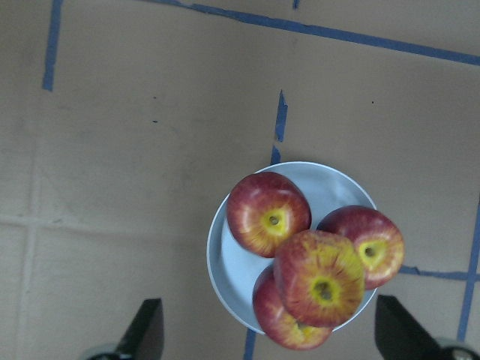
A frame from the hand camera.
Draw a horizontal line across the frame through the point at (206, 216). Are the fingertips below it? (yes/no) Yes.
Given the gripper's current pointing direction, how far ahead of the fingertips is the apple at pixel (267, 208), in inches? Roughly 5.1 inches.
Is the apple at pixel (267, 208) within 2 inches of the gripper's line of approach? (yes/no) Yes.
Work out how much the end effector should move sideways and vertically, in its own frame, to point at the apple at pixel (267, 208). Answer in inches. Right: 0.3 inches / up: 0.9 inches.
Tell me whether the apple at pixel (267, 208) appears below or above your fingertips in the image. Above.
